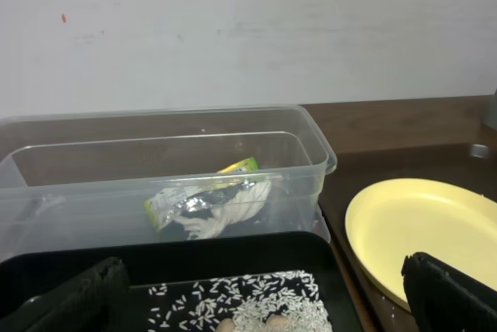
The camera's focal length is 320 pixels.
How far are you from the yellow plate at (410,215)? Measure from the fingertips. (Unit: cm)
30.0

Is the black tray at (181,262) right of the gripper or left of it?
left

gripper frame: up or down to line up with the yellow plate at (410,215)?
down

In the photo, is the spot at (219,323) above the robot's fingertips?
no

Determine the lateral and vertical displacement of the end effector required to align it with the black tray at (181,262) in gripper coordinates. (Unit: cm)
left 6.8; down 12.2

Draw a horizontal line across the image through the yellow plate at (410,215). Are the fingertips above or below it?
below

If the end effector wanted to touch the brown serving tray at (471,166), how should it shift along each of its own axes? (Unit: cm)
right 28.4; down 12.7; forward 31.4

